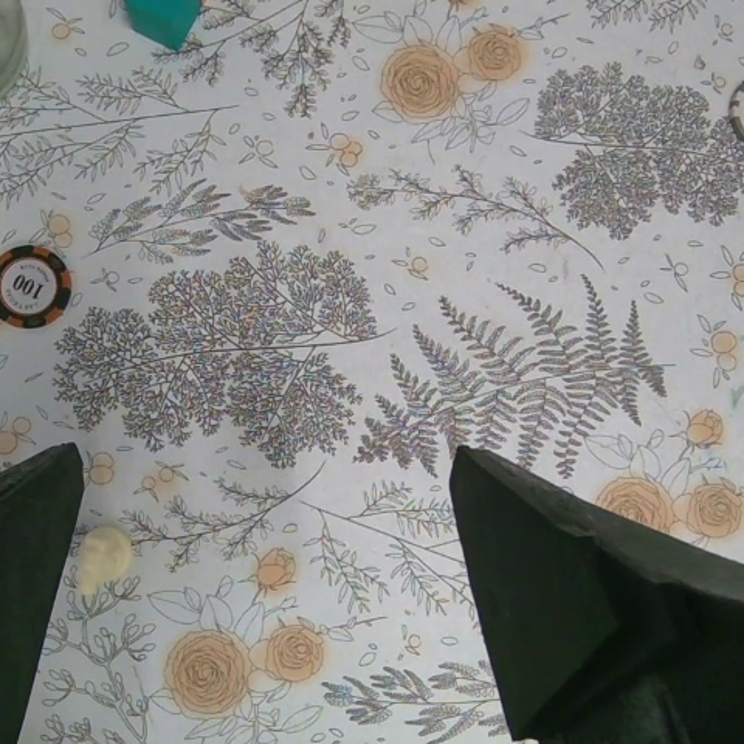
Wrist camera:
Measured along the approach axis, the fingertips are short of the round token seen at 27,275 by 16 cm.
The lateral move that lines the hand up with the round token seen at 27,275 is 11 cm left.
